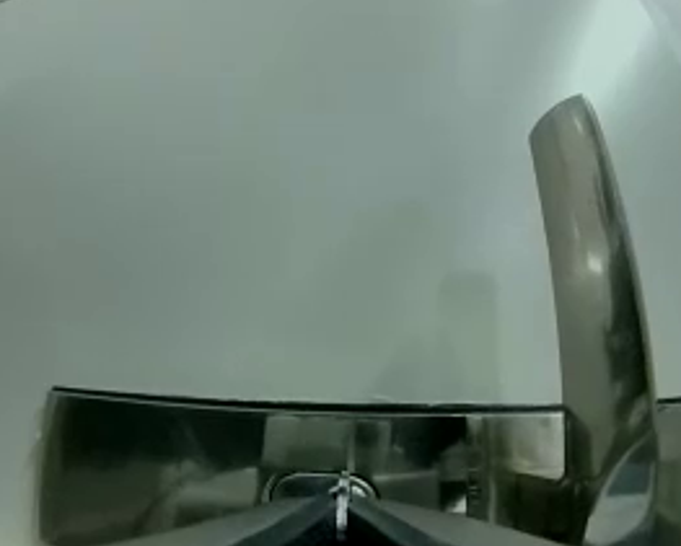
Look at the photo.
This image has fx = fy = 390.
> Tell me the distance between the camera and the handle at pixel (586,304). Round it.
about 10 centimetres
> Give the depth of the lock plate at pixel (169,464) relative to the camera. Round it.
about 13 centimetres
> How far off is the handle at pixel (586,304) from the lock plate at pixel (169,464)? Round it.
about 15 centimetres
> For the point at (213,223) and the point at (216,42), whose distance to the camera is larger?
the point at (216,42)
